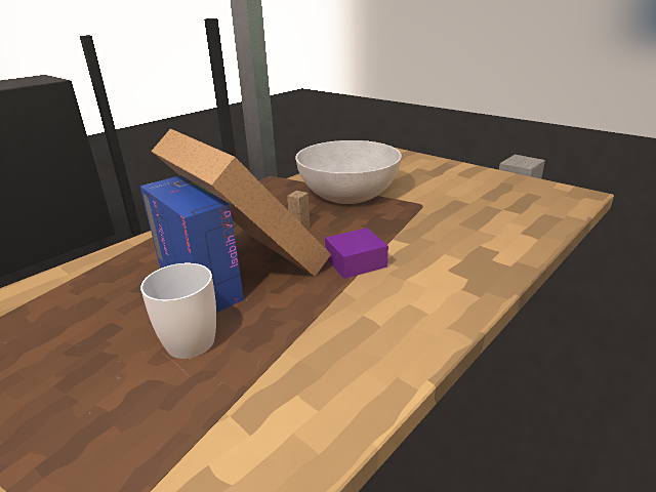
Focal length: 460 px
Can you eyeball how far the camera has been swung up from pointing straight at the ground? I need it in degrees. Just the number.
61
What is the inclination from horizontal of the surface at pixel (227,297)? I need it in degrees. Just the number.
90
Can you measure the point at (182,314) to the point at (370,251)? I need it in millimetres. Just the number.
258
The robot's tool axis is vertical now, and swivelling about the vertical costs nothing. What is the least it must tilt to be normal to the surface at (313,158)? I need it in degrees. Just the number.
73
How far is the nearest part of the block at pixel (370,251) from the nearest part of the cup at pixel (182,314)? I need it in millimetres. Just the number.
175
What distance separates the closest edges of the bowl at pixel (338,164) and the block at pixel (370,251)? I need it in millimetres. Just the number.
115
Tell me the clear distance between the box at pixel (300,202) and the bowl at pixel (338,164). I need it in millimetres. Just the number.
55
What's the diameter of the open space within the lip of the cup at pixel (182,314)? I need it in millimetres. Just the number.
66
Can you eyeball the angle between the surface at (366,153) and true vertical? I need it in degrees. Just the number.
17
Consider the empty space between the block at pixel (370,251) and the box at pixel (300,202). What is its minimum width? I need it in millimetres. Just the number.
86
